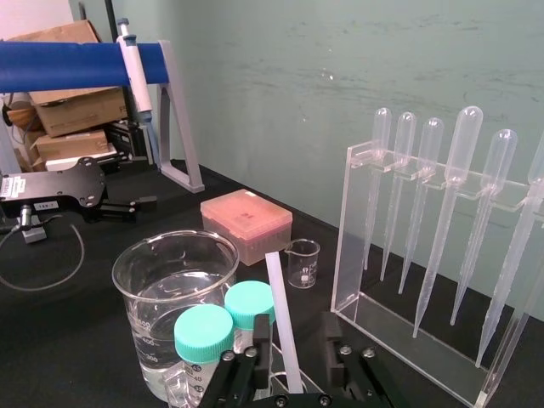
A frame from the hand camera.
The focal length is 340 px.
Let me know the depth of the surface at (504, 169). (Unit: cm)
That's 20.9 cm.
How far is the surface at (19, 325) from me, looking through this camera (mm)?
The depth is 355 mm.
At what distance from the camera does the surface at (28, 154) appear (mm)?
Close to 1675 mm.
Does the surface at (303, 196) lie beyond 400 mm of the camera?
Yes.
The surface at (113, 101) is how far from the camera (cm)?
It's roughly 170.2 cm from the lens.
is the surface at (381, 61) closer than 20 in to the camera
No.
